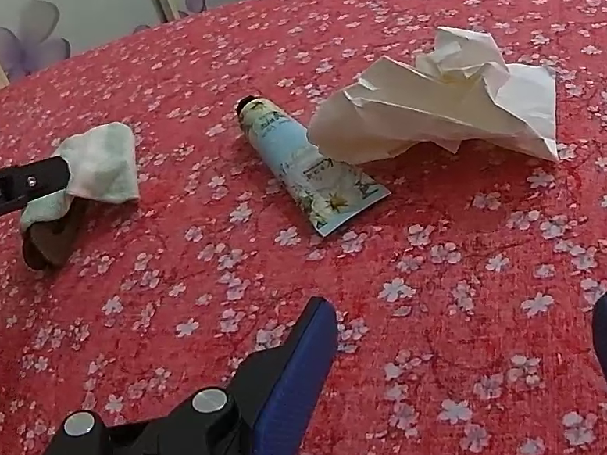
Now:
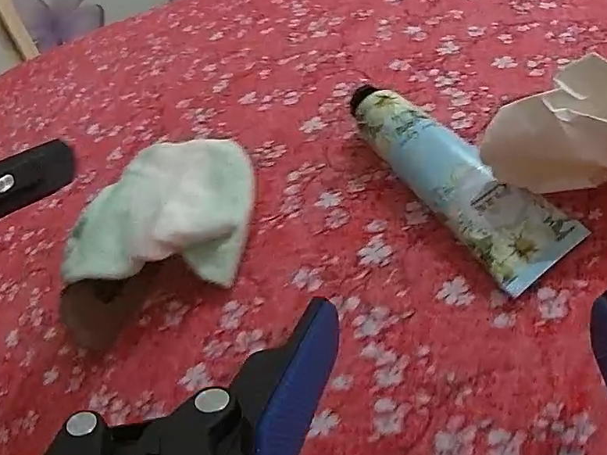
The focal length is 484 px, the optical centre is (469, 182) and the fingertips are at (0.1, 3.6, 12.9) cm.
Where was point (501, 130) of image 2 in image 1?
[319, 118]
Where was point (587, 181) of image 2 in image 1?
[386, 153]
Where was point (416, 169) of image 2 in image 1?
[271, 152]
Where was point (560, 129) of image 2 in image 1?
[355, 113]
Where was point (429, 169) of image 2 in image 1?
[278, 151]
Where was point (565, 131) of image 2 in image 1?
[359, 114]
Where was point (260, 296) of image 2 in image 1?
[162, 248]
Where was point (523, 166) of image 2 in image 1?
[335, 144]
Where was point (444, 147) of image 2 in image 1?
[292, 136]
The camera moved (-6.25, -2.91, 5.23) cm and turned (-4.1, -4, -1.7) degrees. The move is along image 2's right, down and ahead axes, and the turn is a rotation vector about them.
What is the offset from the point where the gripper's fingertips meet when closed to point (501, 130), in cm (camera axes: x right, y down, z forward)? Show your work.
Same point in image 1: (319, 118)
Lens distortion: small
Corrected for the turn = (319, 118) rotated by (4.1, 4, 1.7) degrees = (356, 80)
Shift in x = 356 - 501 = -145 px
Pixels from centre = 356 - 469 = -113 px
Depth = (focal length × move right - pixels from centre × move ahead) / shift = (484 × (-6.25) - (-113) × 5.23) / (-145) = (-3025 - (-590.99)) / (-145) = -2434.01 / (-145) = 16.8 cm
Right of the camera = (x - centre x) × depth / focal length = (501 - 469) × 16.8 / 484 = 1.1 cm
Down from the camera = (y - centre y) × depth / focal length = (130 - 182) × 16.8 / 484 = -1.8 cm
From the fingertips = (right, down, depth) - fingertips = (1.1, -1.8, 16.8) - (0.1, 3.6, 12.9) = (1.0, -5.4, 3.9) cm
Between the fingers? no
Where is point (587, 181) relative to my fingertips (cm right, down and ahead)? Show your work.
Same point in image 1: (386, 153)
Lens distortion: small
Corrected for the turn = (386, 153) rotated by (4.1, 4, 1.7) degrees = (421, 117)
Shift in x = 421 - 587 = -166 px
Pixels from centre = 421 - 469 = -48 px
Depth = (focal length × move right - pixels from centre × move ahead) / shift = (484 × (-6.25) - (-48) × 5.23) / (-166) = (-3025 - (-251.04)) / (-166) = -2773.96 / (-166) = 16.7 cm
Right of the camera = (x - centre x) × depth / focal length = (587 - 469) × 16.7 / 484 = 4.1 cm
Down from the camera = (y - centre y) × depth / focal length = (181 - 182) × 16.7 / 484 = 0.0 cm
From the fingertips = (right, down, depth) - fingertips = (4.1, 0.0, 16.7) - (0.1, 3.6, 12.9) = (4.0, -3.6, 3.8) cm
Between the fingers? no
